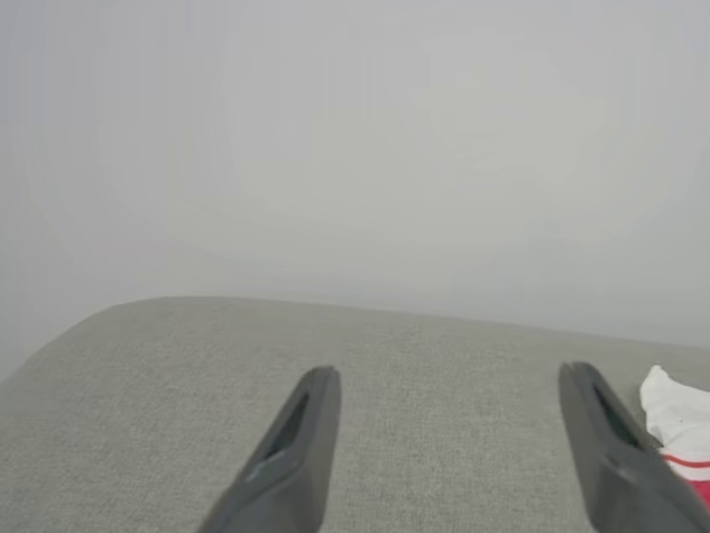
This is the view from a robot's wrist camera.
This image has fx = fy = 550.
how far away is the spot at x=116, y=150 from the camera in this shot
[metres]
About 0.592 m from the camera.
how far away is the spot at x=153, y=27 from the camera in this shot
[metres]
About 0.540 m from the camera.
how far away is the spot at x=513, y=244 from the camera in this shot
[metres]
About 0.575 m from the camera.
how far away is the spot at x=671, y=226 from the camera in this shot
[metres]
About 0.547 m from the camera.
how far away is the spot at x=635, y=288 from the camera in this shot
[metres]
About 0.576 m from the camera.
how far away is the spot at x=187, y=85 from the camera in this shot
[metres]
About 0.557 m from the camera.
